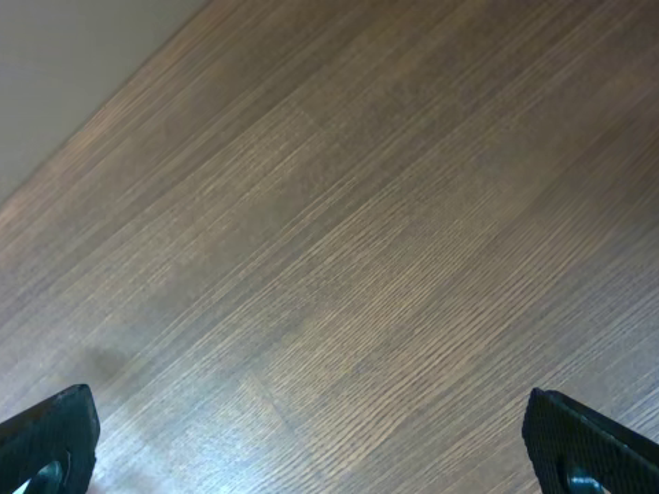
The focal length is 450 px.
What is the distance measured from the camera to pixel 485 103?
13.41 inches

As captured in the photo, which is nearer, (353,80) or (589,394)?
(589,394)

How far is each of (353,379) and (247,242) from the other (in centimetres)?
13.5

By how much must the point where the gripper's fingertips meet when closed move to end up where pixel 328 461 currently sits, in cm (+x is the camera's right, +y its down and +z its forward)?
(0.1, 11.7, 21.9)

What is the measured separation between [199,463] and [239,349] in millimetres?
89

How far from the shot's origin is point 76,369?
1.212 ft

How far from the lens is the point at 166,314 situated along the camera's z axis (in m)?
0.362

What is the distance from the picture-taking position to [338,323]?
0.331 metres

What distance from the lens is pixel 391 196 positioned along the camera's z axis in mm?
342

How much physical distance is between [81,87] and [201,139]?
11.8 cm

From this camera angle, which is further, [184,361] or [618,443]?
[184,361]

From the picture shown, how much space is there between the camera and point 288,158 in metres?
0.366

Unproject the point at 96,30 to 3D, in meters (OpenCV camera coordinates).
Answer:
(-0.193, -0.179, 0.361)

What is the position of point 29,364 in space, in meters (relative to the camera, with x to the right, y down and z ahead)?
(-0.261, 0.102, 0.380)

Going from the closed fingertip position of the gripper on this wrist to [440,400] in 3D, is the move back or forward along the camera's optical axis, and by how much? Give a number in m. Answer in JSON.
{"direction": "forward", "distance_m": 0.211}

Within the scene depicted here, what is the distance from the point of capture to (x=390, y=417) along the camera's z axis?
0.311 m

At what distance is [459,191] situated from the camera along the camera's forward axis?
13.06 inches

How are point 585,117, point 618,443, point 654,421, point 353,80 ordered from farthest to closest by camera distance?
1. point 353,80
2. point 585,117
3. point 654,421
4. point 618,443

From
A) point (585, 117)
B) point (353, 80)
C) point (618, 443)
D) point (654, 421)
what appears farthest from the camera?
point (353, 80)

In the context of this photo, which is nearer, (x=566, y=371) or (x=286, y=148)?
(x=566, y=371)

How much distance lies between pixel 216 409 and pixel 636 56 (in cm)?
40.6

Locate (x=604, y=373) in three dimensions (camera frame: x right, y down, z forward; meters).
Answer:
(0.178, 0.082, 0.289)

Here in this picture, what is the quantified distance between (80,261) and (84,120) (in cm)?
13.6

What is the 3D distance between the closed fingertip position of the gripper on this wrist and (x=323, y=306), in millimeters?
241

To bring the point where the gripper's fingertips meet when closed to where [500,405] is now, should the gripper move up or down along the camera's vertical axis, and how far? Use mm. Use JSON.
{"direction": "down", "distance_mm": 71}

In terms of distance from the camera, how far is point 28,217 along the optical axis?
41.1 cm

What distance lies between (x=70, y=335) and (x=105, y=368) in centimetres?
4.6
